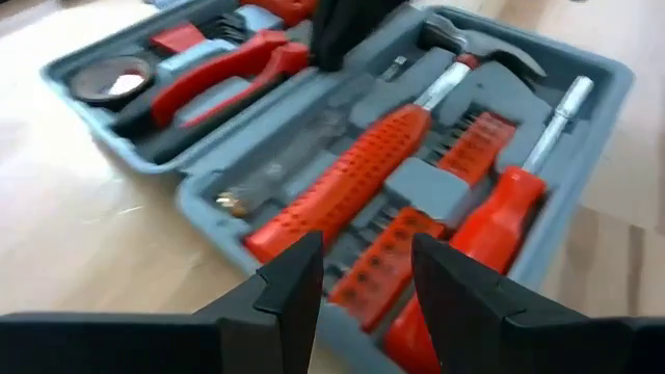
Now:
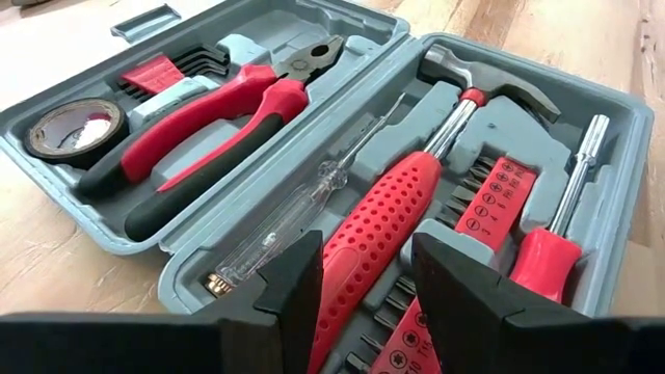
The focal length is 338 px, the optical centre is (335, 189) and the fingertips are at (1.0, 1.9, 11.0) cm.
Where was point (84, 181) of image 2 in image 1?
[119, 120]
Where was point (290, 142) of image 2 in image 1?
[294, 95]
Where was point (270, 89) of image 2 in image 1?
[280, 51]
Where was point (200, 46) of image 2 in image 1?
[220, 15]
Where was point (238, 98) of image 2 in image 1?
[252, 57]
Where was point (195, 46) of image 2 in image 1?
[216, 14]
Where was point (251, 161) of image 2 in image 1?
[260, 109]
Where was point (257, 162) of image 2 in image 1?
[265, 109]
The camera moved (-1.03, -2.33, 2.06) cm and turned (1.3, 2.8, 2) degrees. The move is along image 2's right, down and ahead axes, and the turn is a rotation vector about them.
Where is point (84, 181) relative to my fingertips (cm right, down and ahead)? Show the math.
Same point in image 1: (119, 120)
Lens distortion: small
Corrected for the turn = (119, 120) rotated by (-1.3, -2.8, -2) degrees = (94, 134)
Parallax in y = 134 − 181 = -47 px
Pixels from centre = 134 − 189 = -55 px
Depth = (focal length × move down − pixels from centre × move ahead) ÷ parallax = (338 × (-2.33) − (-55) × 2.06) ÷ (-47) = (-787.54 − (-113.3)) ÷ (-47) = -674.24 ÷ (-47) = 14.3 cm
Right of the camera ≈ -10.8 cm
Down from the camera ≈ -0.4 cm
From the fingertips = (right, down, depth) − fingertips = (-10.8, -0.4, 14.3) − (1.0, 1.9, 11.0) = (-11.8, -2.3, 3.3) cm
Between the fingers? no
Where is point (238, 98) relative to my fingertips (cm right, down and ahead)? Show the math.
Same point in image 1: (252, 57)
Lens distortion: small
Corrected for the turn = (252, 57) rotated by (-1.3, -2.8, -2) degrees = (231, 67)
Parallax in y = 67 − 98 = -31 px
Pixels from centre = 67 − 189 = -122 px
Depth = (focal length × move down − pixels from centre × move ahead) ÷ parallax = (338 × (-2.33) − (-122) × 2.06) ÷ (-31) = (-787.54 − (-251.32)) ÷ (-31) = -536.22 ÷ (-31) = 17.3 cm
Right of the camera = (x − centre x) × depth ÷ focal length = (238 − 335) × 17.3 ÷ 338 = -5.0 cm
Down from the camera = (y − centre y) × depth ÷ focal length = (98 − 189) × 17.3 ÷ 338 = -4.7 cm
From the fingertips = (right, down, depth) − fingertips = (-5.0, -4.7, 17.3) − (1.0, 1.9, 11.0) = (-6.0, -6.6, 6.3) cm
Between the fingers? no
